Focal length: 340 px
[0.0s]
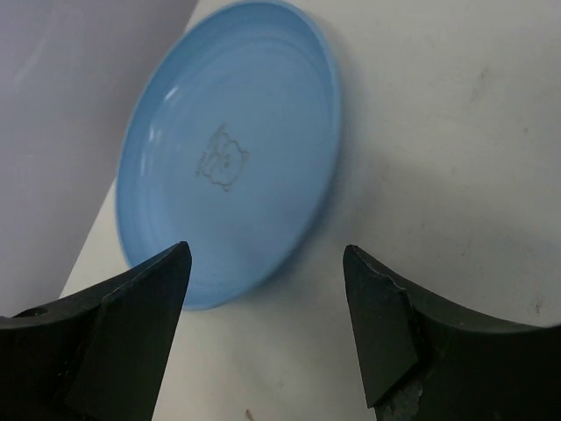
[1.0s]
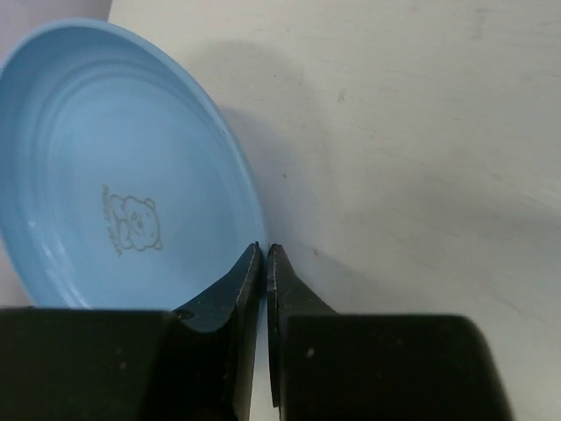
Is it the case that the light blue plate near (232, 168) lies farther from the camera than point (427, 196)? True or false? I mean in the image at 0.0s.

True

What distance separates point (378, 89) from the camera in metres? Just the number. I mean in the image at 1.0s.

0.160

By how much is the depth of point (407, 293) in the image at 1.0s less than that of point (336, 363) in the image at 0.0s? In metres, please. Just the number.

0.023

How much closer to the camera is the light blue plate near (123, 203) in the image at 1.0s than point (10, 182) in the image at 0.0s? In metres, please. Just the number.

0.112

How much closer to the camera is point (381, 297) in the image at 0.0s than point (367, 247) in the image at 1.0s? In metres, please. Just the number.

0.060

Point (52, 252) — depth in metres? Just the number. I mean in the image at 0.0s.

0.378

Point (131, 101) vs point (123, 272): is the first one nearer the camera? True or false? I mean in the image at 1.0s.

True

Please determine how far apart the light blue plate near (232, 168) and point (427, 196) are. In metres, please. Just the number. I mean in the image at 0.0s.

0.126

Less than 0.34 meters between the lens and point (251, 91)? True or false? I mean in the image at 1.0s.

True

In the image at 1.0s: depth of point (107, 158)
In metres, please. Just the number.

0.203

